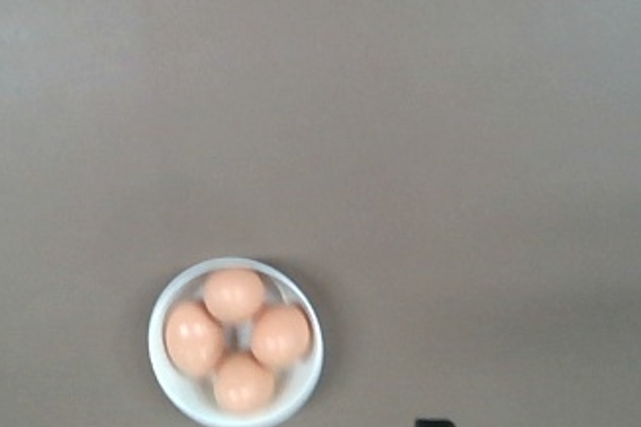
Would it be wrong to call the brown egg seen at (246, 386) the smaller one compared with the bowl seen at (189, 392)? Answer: no
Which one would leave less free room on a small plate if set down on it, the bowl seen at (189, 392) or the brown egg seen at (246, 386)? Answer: the bowl
